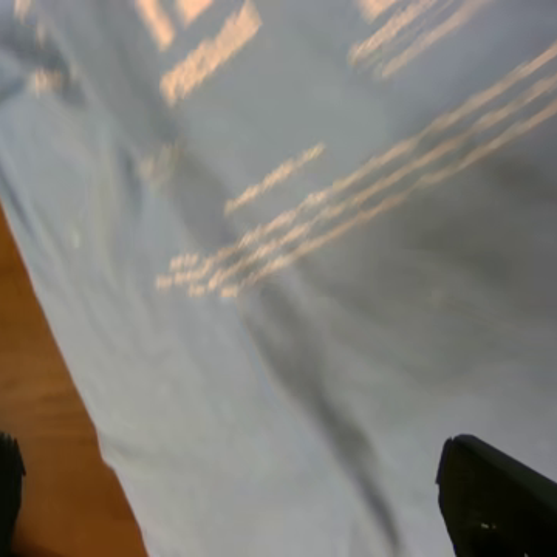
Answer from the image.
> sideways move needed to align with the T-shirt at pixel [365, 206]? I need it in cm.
right by 5.8cm
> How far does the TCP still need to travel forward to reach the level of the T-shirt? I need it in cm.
about 13.9cm
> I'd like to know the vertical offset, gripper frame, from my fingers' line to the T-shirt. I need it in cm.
up by 0.8cm
